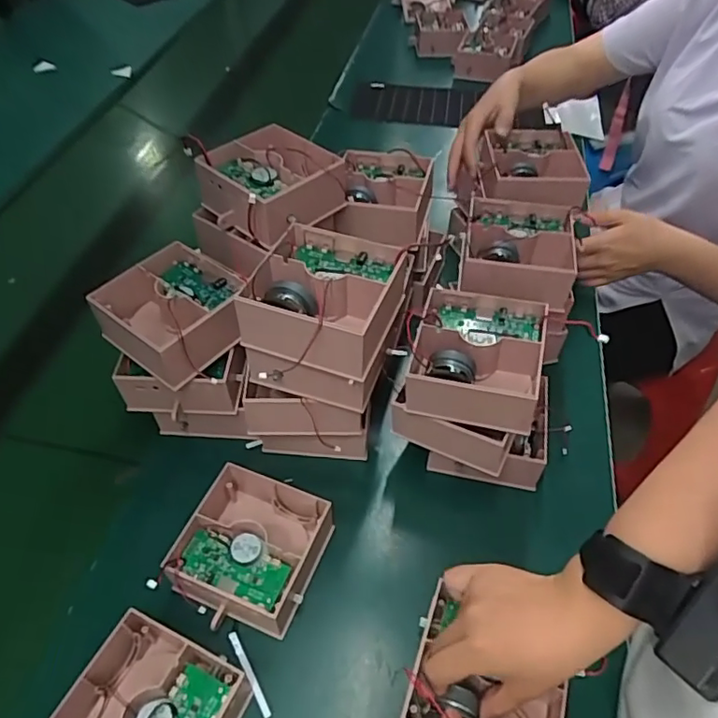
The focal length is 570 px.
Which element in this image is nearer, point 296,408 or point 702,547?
point 702,547

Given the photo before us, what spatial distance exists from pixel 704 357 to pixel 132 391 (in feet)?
2.95

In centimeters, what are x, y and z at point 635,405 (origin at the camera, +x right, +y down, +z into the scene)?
(66.7, 11.2, 136.9)

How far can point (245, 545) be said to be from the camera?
0.45 m

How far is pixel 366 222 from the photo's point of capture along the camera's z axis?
1.892 ft

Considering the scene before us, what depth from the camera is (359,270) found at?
450mm

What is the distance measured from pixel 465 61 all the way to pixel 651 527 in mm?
932

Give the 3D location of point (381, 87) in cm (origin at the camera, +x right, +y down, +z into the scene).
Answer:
(4.2, -50.2, 104.8)

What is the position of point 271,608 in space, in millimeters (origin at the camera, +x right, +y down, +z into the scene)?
(-66, 188, 427)

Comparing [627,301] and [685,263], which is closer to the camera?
[685,263]

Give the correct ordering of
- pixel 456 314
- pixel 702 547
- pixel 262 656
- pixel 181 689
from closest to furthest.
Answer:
pixel 702 547 → pixel 181 689 → pixel 262 656 → pixel 456 314

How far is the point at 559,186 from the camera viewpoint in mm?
593

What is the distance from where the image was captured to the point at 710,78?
67.0cm

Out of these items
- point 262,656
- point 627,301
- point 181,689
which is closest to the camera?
point 181,689

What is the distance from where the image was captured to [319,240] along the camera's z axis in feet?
1.52

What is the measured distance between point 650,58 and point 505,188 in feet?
1.17

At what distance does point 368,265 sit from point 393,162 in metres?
0.23

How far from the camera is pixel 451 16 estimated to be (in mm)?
1095

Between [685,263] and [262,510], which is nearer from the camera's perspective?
[262,510]

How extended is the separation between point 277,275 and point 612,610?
12.18 inches

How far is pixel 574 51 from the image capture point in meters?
0.75

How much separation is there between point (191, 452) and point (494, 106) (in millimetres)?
514

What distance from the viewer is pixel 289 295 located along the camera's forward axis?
0.41 m
